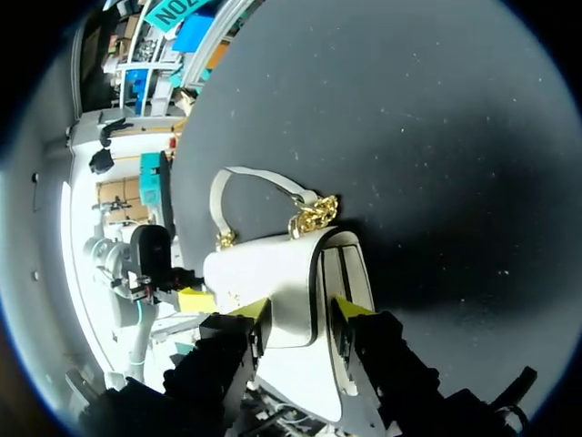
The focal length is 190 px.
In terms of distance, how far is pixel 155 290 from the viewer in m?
0.19

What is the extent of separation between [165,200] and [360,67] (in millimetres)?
1408

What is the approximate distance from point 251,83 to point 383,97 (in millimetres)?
172

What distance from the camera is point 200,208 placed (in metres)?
0.35

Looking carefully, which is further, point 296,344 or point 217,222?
point 217,222

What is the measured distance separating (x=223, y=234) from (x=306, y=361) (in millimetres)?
192

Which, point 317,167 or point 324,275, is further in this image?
point 317,167

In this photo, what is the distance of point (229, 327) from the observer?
0.07 metres

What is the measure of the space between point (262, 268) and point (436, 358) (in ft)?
0.46

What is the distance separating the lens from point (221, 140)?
0.812ft

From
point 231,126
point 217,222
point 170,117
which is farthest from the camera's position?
point 170,117

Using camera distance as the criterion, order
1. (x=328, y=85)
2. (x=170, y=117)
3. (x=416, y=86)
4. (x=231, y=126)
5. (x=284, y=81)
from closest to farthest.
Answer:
1. (x=416, y=86)
2. (x=328, y=85)
3. (x=284, y=81)
4. (x=231, y=126)
5. (x=170, y=117)

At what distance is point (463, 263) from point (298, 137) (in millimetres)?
145

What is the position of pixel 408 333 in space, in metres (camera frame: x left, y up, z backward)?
(-0.072, -0.072, -0.100)

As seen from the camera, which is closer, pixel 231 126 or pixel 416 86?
pixel 416 86

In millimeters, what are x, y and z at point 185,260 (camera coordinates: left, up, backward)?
(398, -119, -573)

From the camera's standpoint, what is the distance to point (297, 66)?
13.1cm

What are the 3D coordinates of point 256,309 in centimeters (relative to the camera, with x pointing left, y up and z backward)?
(2.3, -4.4, -9.2)

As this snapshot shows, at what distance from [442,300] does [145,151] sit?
3809mm

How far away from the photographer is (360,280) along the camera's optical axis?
11.3 centimetres

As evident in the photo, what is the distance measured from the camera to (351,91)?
0.10 meters

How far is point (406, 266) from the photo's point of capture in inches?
3.90

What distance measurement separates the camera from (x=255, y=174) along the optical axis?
0.588 feet
